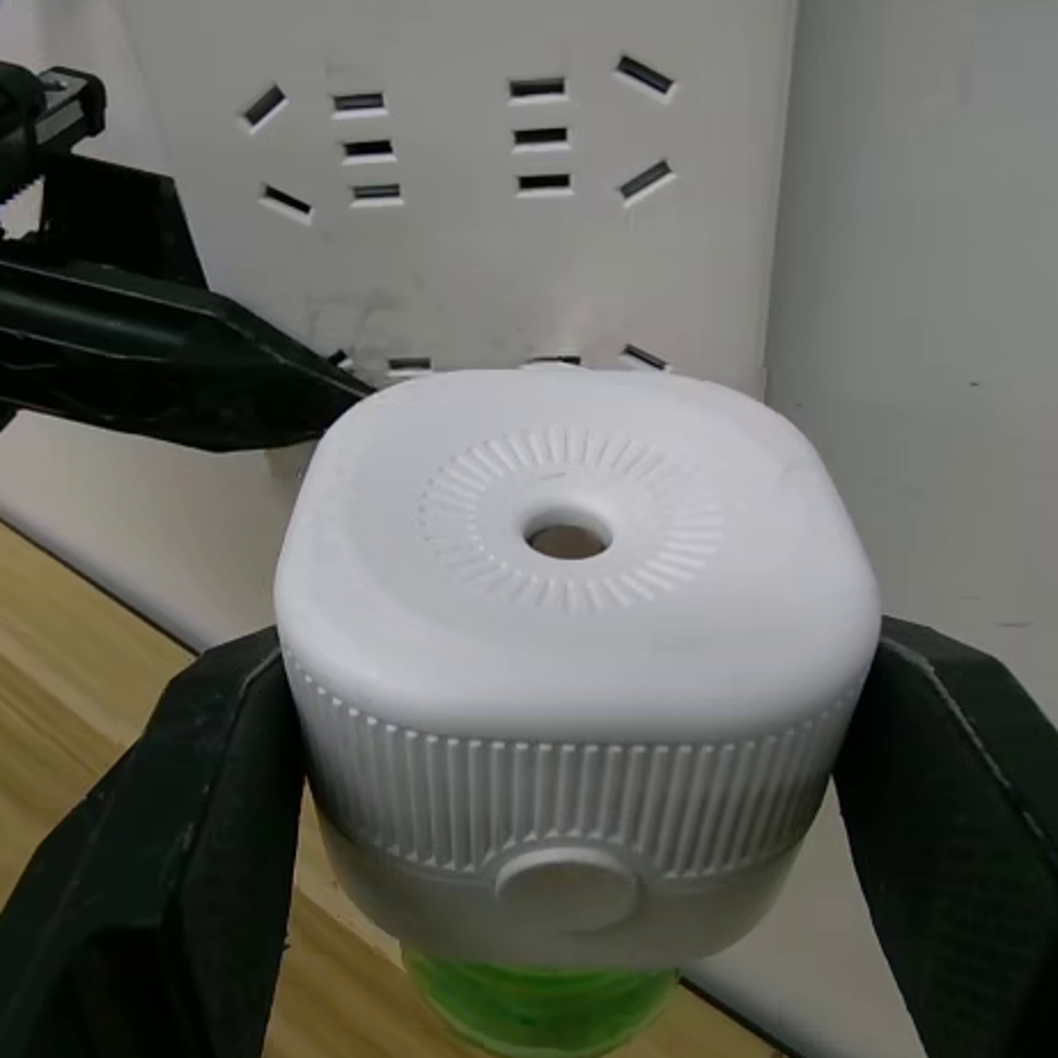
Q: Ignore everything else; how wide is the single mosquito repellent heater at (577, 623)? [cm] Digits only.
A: 5.1
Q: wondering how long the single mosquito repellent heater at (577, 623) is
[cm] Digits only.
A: 7.5
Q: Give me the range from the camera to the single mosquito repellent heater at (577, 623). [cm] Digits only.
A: 7.5
